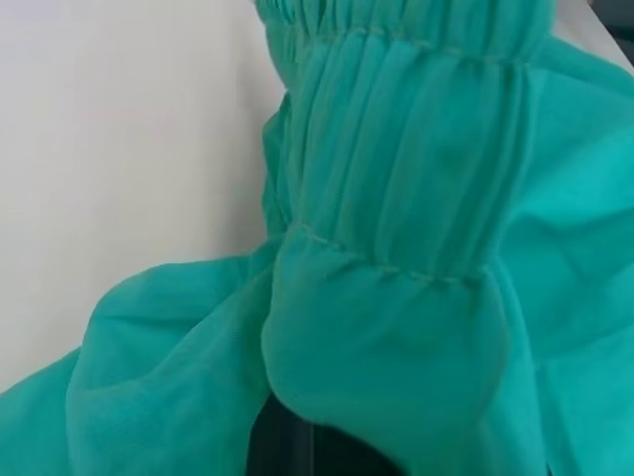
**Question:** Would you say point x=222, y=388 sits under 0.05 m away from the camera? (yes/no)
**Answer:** No

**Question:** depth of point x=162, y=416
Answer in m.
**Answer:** About 0.097 m

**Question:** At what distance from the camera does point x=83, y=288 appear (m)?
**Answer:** About 0.219 m

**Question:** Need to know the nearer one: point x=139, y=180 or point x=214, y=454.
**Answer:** Point x=214, y=454

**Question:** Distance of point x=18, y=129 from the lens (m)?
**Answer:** About 0.280 m

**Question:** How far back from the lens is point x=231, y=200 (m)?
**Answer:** About 0.245 m

